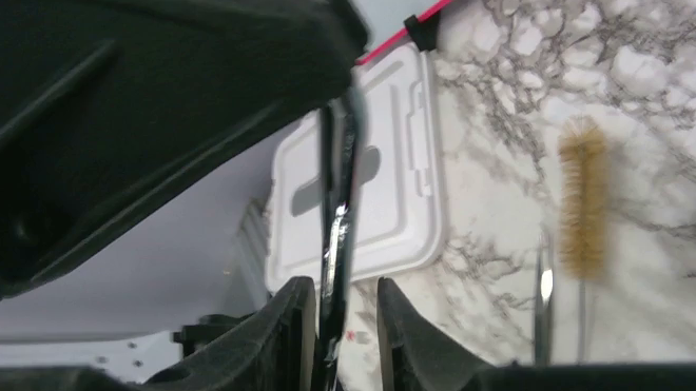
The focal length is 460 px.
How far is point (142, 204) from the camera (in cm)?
8.3
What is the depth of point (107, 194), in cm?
8.8
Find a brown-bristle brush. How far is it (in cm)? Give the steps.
Location: (583, 143)
Opposite edges: (560, 239), (604, 239)
Size in the image = 604 - 560 = 44 px
Real size ≈ 2.7 cm
Depth = focal length * real size / size in the image = 460 * 2.7 / 44 = 28.2 cm
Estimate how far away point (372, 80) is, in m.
0.47
